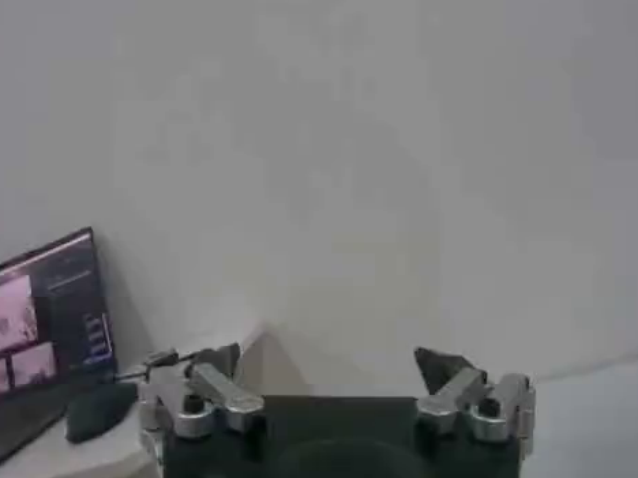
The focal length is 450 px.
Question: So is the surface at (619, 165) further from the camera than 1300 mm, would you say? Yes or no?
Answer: no

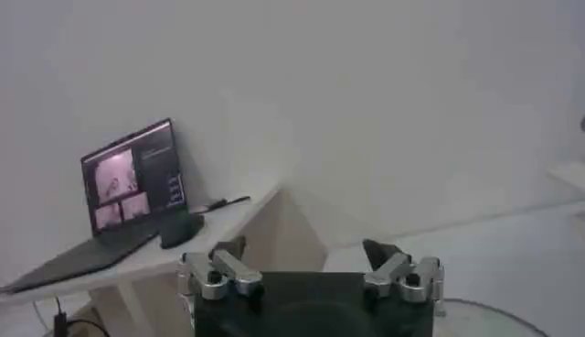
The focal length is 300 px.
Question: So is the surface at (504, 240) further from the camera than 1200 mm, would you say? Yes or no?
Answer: no

